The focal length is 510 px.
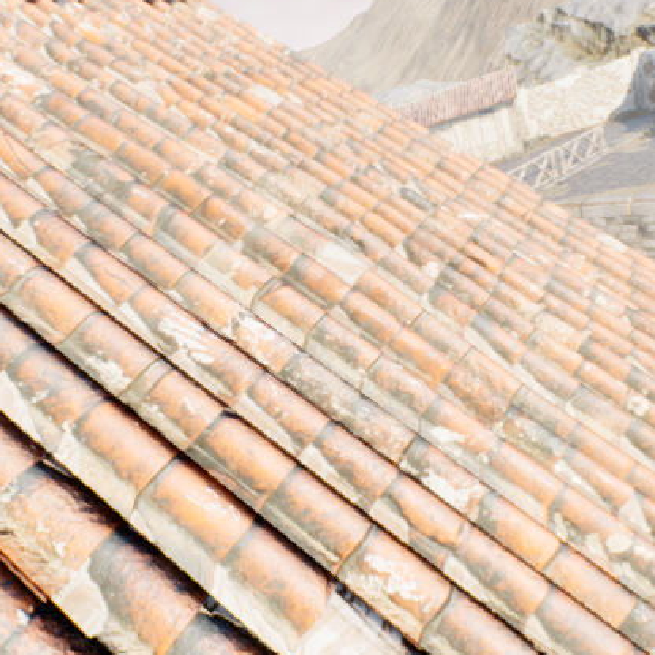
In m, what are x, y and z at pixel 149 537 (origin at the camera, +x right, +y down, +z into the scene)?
(-0.38, 0.44, 1.06)

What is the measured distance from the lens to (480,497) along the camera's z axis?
1.45 m

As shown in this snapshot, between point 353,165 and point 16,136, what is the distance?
160 centimetres

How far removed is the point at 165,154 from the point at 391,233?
1.05 metres

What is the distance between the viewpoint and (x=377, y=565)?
1164 millimetres

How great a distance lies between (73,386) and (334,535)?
0.69 meters

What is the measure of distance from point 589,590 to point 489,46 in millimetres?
72521

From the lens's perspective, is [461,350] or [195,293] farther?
[461,350]

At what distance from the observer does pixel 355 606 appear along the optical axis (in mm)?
1059

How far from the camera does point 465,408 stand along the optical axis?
1714mm

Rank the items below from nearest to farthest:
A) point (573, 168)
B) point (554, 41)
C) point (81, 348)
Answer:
1. point (81, 348)
2. point (573, 168)
3. point (554, 41)

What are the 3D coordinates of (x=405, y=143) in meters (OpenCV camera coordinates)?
(0.50, -1.20, 3.30)

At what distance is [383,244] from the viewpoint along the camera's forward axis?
2.18m

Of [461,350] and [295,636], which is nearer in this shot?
[295,636]

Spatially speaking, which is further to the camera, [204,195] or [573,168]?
[573,168]

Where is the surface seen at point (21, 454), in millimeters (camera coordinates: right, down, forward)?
(-632, 262, 1017)

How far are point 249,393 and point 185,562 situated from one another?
46 cm

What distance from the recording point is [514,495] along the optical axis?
1.55 meters

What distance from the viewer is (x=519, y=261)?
2.60m

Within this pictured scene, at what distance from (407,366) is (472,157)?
2330 mm

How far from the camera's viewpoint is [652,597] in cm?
148

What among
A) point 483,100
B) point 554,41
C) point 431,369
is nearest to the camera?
point 431,369

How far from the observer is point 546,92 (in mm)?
29904
